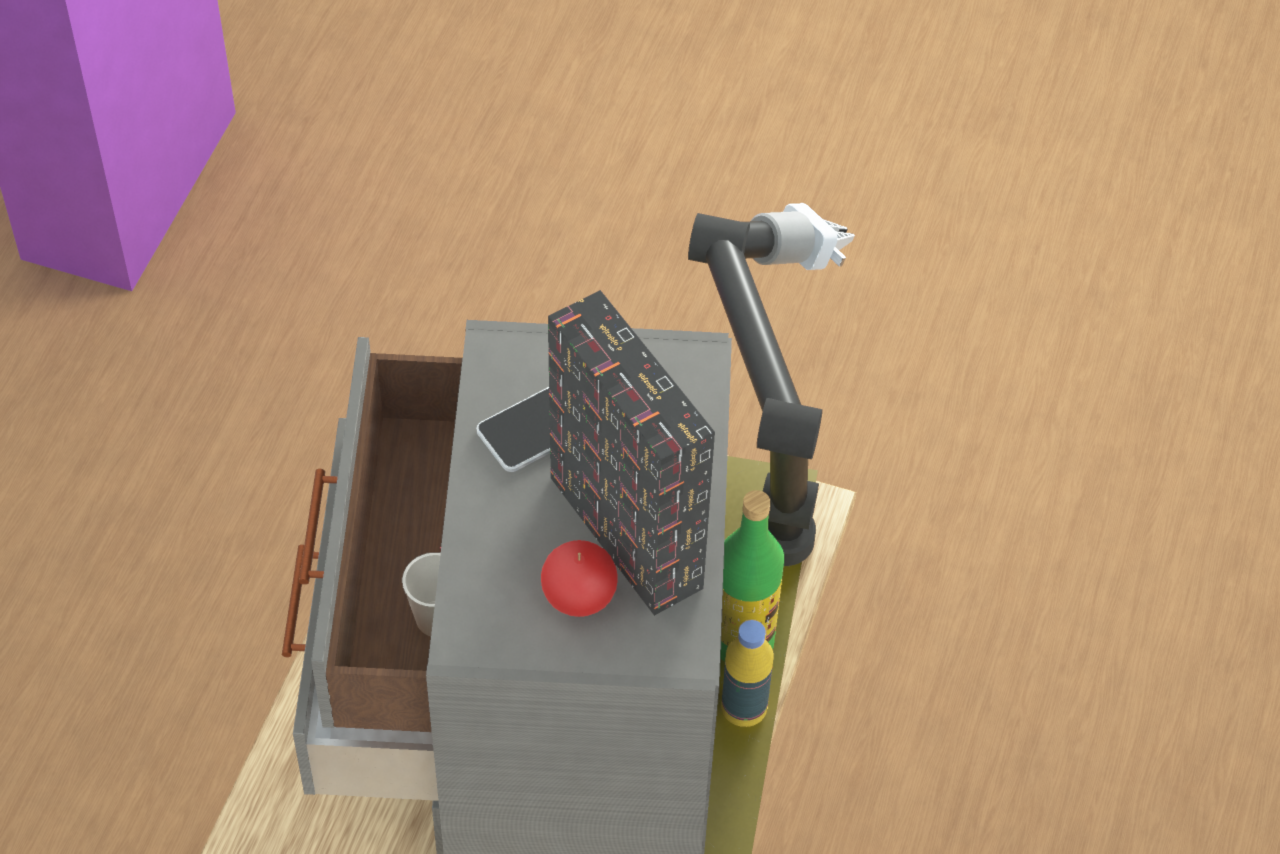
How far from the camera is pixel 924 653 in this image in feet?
13.34

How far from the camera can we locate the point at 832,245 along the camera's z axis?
3.12m

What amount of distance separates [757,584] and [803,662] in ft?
3.77

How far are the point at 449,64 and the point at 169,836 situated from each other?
163.0 centimetres

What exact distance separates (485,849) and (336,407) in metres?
1.61

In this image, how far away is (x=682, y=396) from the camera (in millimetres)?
2382

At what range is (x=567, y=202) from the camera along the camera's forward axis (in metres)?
4.59

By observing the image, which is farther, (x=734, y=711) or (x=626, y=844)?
(x=734, y=711)

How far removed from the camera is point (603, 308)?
2441mm

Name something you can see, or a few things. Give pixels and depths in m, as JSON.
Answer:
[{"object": "box", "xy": [629, 451], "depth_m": 2.407}]

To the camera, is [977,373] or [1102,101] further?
[1102,101]

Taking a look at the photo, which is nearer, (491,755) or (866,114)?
(491,755)

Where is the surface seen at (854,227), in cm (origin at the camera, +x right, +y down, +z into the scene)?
(38.2, -35.6, 457.3)

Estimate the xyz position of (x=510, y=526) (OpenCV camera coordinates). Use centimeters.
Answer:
(-13.2, 10.2, 262.4)

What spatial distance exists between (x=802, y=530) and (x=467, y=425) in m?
0.60

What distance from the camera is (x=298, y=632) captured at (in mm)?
4066

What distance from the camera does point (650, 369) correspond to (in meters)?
2.40

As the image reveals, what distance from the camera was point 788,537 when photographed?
313.5cm
